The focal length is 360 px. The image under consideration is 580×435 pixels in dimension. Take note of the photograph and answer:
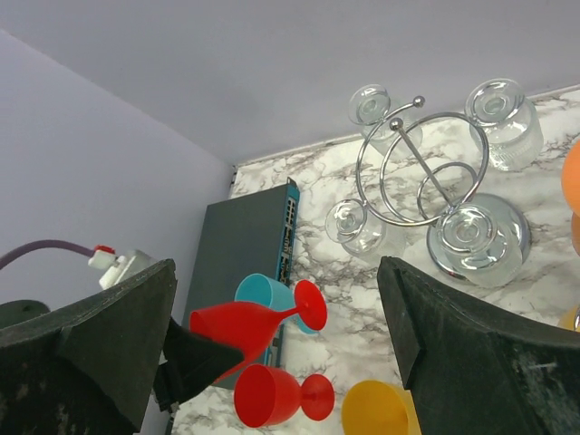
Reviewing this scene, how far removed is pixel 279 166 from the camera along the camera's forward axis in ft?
3.03

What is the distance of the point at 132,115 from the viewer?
856 millimetres

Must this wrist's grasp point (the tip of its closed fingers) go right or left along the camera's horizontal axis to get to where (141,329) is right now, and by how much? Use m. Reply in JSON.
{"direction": "left", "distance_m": 0.043}

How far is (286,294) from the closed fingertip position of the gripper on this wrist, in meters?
0.46

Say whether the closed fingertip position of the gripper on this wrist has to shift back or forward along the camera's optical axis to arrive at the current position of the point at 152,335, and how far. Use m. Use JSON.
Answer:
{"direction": "back", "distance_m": 0.026}

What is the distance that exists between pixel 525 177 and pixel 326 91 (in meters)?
0.38

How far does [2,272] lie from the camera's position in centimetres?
64.5

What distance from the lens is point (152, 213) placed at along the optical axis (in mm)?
878

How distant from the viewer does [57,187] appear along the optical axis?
72.2 centimetres

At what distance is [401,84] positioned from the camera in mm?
638

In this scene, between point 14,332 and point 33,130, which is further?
point 33,130

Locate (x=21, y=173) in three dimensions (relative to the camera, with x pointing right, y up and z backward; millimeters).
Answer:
(-524, 90, -676)

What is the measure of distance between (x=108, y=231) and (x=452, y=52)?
0.76 m

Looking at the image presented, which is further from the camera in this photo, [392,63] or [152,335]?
[392,63]

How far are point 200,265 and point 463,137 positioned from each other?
2.167 feet

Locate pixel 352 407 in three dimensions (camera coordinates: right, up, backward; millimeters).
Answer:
(72, -225, -423)

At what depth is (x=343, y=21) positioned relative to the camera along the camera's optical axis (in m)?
0.54

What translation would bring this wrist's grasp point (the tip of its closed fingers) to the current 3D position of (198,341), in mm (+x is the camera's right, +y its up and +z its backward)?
(-92, -106, -219)

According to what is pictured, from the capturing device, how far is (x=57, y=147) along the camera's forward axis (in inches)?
28.63

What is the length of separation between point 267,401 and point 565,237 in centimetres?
47.9

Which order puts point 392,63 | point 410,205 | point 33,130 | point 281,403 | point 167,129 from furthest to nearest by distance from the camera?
point 167,129 → point 33,130 → point 410,205 → point 392,63 → point 281,403

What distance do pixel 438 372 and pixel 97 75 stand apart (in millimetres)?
898

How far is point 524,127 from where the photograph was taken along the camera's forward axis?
1.214ft

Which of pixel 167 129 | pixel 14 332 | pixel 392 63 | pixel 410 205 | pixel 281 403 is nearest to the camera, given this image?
pixel 14 332

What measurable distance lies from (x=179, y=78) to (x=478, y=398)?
2.592 ft

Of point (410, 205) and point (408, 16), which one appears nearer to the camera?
point (408, 16)

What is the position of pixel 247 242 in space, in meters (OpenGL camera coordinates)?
(-0.104, -0.052, -0.825)
